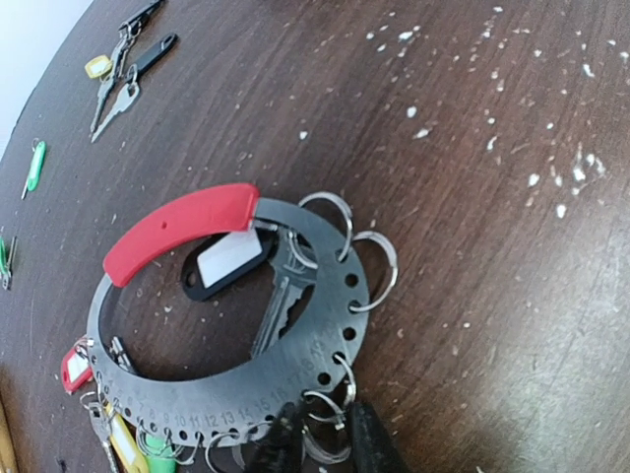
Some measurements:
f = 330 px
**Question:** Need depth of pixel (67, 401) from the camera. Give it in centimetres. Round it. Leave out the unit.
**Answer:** 15

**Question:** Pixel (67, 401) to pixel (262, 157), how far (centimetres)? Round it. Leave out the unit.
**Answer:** 20

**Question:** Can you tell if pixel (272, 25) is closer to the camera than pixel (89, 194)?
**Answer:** yes

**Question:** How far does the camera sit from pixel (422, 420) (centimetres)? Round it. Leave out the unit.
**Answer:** 9

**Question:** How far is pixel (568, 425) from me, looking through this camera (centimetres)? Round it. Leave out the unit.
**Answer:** 7

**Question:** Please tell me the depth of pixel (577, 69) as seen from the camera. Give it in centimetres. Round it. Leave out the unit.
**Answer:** 9

